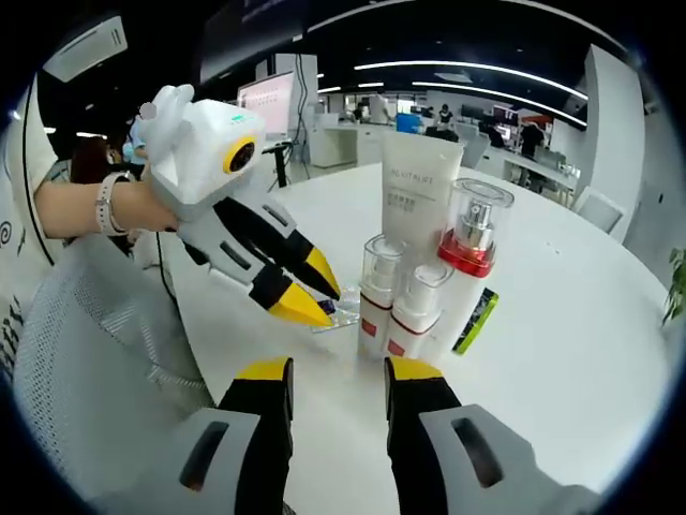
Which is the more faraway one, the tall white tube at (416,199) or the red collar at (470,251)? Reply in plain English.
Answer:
The tall white tube is farther.
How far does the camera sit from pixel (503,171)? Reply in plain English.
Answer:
Roughly 1.688 m from the viewpoint.
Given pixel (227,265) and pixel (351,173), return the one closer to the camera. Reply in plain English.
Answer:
It looks like pixel (227,265) is nearer.
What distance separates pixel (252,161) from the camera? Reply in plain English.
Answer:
Approximately 0.136 m.
